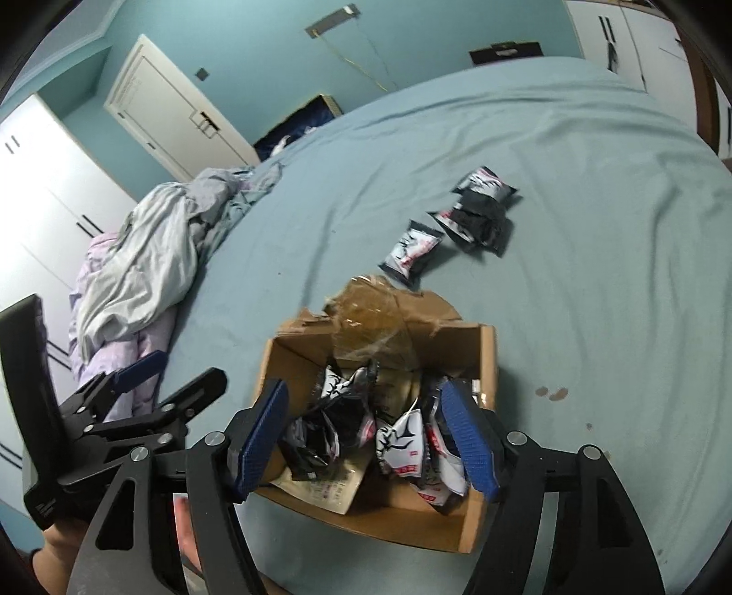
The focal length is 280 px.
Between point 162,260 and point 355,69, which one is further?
point 355,69

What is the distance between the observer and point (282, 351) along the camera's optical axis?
23.7 cm

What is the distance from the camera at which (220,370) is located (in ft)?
0.503

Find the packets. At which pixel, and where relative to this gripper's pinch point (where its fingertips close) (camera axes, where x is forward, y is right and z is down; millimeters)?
[403,440], offset (25, 22, 40)

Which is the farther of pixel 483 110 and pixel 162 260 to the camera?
pixel 162 260

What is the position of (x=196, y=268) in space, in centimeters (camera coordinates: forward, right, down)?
(64.6, -44.5, -11.0)

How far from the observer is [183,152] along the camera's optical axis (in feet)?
5.847

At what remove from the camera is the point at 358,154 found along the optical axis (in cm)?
52.4

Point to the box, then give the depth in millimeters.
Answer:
[472, 522], 101 millimeters

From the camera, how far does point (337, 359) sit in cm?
21.4

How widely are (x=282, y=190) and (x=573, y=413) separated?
705mm

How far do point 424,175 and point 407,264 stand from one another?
0.185 metres

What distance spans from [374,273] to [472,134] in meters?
0.299

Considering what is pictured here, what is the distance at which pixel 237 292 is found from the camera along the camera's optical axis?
46.7 centimetres

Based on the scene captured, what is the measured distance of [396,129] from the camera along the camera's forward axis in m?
0.509

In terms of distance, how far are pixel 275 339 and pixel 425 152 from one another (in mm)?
374

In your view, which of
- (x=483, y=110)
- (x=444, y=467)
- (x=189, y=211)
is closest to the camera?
(x=444, y=467)

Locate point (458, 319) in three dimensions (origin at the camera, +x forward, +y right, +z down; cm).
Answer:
(18.5, 6.3, 0.6)

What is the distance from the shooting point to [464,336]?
166 millimetres
